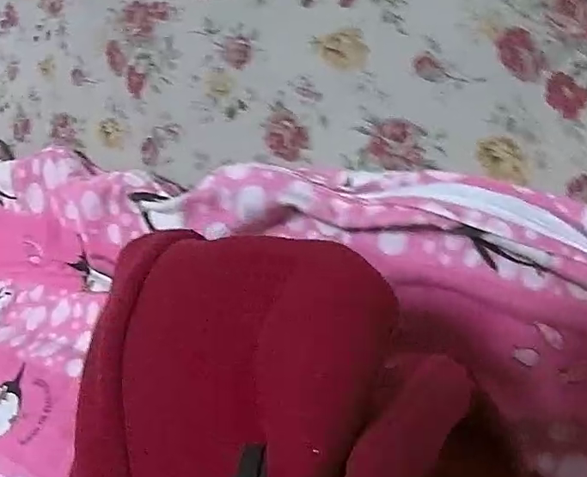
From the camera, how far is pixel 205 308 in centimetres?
12.8

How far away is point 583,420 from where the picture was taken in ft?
0.702

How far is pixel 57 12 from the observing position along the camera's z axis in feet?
1.199

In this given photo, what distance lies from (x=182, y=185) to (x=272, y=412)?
250mm

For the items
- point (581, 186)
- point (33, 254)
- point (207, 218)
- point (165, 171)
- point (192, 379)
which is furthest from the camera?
point (33, 254)

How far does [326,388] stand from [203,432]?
3.2 cm

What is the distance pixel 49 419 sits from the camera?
0.978 ft

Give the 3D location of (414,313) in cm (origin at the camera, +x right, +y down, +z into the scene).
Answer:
(6.1, 3.7, 26.2)

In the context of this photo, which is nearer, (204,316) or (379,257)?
(204,316)

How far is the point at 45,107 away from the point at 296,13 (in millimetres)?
234

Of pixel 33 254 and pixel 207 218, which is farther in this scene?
pixel 33 254

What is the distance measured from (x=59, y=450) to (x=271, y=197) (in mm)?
194

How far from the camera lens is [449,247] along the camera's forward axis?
0.249 m

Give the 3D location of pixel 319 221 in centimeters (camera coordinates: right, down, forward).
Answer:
(1.3, -0.9, 27.3)

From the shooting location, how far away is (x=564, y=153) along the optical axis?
0.771 feet

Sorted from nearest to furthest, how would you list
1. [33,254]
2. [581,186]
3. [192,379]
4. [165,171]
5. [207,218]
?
[192,379]
[581,186]
[207,218]
[165,171]
[33,254]

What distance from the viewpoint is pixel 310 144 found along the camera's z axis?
294 millimetres

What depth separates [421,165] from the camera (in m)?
0.268

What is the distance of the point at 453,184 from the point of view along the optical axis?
231 millimetres

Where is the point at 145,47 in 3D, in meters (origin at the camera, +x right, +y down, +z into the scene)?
(-0.096, -0.128, 0.324)

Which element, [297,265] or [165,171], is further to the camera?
[165,171]

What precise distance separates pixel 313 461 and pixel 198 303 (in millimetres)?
51

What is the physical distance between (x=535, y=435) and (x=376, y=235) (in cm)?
12.6
